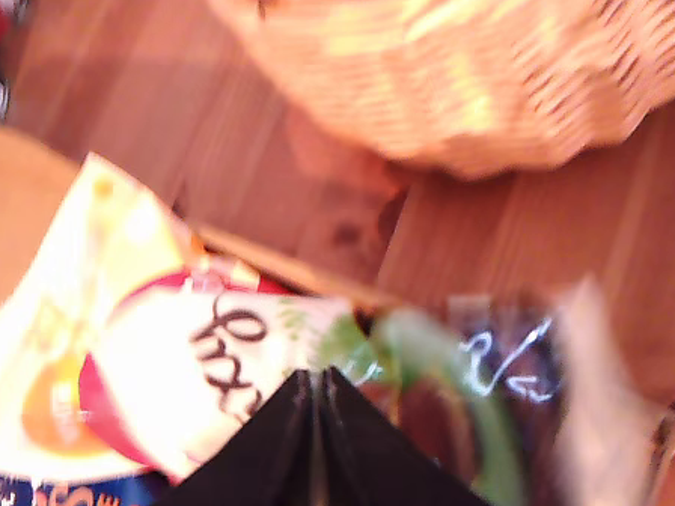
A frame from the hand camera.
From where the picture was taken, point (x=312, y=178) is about 35.9cm away.
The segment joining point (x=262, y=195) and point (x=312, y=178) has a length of 3.0cm.
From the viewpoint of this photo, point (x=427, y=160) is 29.9cm away.
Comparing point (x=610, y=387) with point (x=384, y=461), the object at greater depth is point (x=610, y=387).
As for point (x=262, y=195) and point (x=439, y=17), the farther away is point (x=262, y=195).
